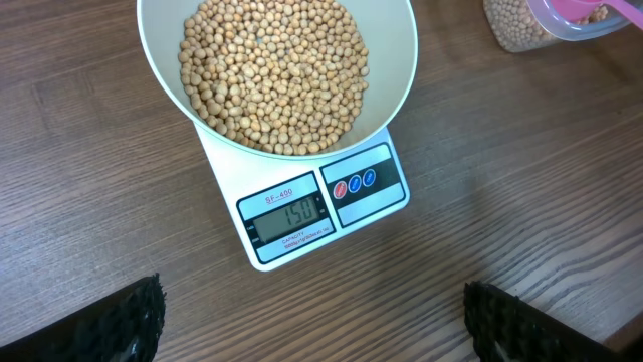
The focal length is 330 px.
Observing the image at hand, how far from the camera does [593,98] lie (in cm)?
39.0

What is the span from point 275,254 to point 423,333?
159mm

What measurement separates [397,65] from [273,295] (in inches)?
7.98

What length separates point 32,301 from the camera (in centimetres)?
22.9

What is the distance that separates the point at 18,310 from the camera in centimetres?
22.7

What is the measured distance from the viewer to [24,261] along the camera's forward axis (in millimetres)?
230

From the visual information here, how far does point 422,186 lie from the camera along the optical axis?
318 millimetres

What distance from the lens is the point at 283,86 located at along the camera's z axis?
238 mm

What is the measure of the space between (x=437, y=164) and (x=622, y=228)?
252mm

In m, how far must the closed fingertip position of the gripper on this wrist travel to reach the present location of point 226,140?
0.111

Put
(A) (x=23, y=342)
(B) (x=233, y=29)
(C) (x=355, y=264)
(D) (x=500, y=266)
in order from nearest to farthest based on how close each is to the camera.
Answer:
1. (A) (x=23, y=342)
2. (B) (x=233, y=29)
3. (C) (x=355, y=264)
4. (D) (x=500, y=266)

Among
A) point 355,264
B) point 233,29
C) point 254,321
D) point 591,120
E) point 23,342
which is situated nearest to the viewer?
point 23,342

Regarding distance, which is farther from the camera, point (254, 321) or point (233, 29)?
point (254, 321)

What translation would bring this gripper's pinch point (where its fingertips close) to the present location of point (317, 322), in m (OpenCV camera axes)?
(-0.003, 0.086, 0.182)

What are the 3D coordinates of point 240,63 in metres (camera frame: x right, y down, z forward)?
(-0.060, -0.085, 0.235)

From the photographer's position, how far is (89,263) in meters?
0.240

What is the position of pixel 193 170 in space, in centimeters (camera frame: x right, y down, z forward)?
(-10.6, -0.9, 26.6)

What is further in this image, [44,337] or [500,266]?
[500,266]

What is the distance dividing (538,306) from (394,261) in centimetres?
17.0

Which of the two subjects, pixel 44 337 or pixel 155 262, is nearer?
pixel 44 337

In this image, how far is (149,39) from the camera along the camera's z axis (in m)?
0.174

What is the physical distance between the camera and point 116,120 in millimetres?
257

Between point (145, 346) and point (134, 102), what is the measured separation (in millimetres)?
231

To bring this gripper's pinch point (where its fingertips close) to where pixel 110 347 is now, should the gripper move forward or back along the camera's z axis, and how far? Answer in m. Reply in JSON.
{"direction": "back", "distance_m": 0.021}

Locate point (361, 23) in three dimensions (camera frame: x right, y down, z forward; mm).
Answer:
(30, -125, 257)

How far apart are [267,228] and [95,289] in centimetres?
13.3

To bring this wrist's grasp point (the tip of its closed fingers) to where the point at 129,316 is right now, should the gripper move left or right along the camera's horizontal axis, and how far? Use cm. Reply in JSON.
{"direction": "left", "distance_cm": 4.7}
